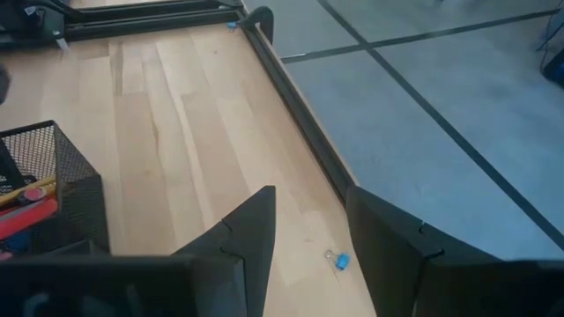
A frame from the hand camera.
Query: In the wrist view, how should the gripper be shifted to sit in line with the small blue clip @ column 337, row 259? Roughly is fine. Reply in plain English.
Result: Correction is 50 millimeters to the right and 154 millimeters down.
Query: In gripper-forward terms, how far away is the black frame rail @ column 293, row 100 from the tips? Roughly is fine. Reply in plain English.
Result: About 338 millimeters.
Query: Along the approach direction, how far must the gripper still advance to reach the small blue clip @ column 337, row 259? Roughly is fine. Reply in plain English.
Result: Still 151 millimeters.
